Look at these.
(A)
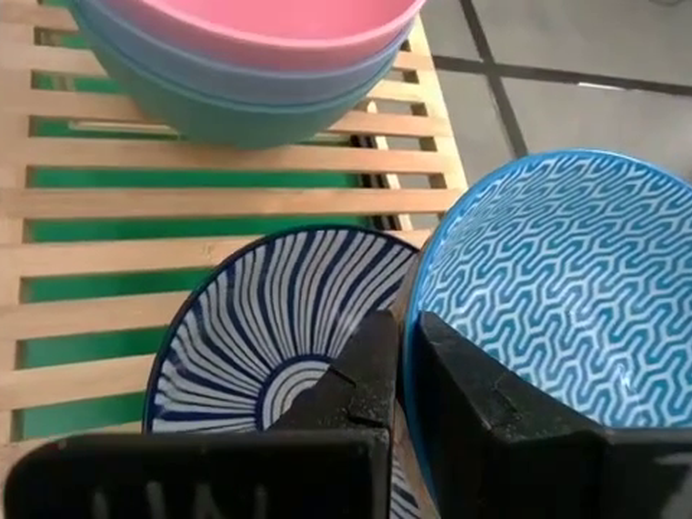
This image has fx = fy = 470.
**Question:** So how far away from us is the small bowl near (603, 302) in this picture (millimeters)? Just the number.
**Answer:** 150

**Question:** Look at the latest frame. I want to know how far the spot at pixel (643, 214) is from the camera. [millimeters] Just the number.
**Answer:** 139

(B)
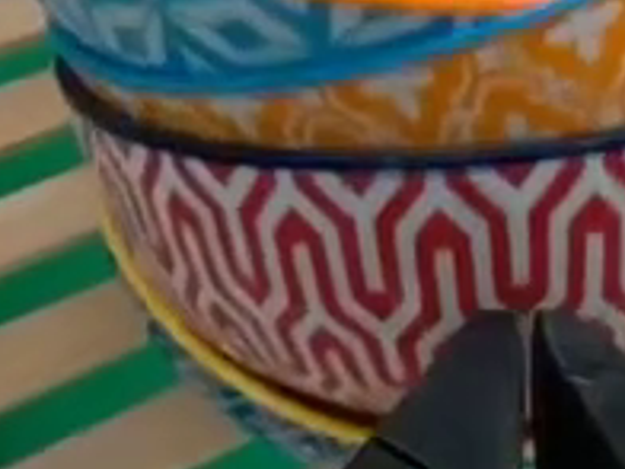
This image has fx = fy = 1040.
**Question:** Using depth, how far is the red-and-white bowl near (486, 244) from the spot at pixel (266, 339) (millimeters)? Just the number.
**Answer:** 34

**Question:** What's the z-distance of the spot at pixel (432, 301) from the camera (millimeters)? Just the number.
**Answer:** 117

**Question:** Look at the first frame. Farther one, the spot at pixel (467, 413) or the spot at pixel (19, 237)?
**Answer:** spot at pixel (19, 237)

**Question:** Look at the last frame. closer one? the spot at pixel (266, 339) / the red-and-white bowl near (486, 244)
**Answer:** red-and-white bowl near (486, 244)

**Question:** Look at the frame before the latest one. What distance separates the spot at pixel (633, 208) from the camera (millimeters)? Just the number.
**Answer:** 139

